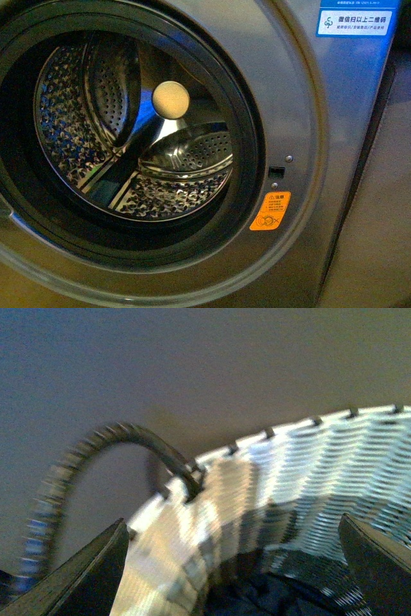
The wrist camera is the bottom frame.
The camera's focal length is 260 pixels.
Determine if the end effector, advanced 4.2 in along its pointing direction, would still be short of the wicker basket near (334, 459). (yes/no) yes
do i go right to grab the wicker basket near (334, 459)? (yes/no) yes
